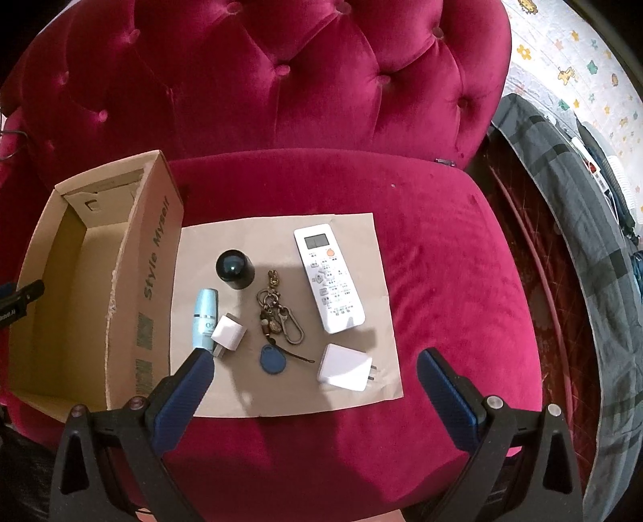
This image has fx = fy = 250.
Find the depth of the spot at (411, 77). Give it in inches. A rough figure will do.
That's 12 in.
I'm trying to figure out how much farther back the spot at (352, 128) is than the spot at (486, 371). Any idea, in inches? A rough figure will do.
4 in more distance.
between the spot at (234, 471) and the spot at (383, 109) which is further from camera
The spot at (383, 109), by depth.
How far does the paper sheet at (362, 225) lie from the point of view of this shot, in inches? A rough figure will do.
Approximately 13 in.
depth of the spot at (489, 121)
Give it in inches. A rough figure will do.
It's about 14 in away.
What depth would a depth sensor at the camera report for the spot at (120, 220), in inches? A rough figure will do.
Maybe 11 in.
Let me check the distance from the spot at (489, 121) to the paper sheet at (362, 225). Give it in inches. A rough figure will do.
It comes to 17 in.
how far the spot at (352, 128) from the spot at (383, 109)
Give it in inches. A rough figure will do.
About 3 in, straight-line.
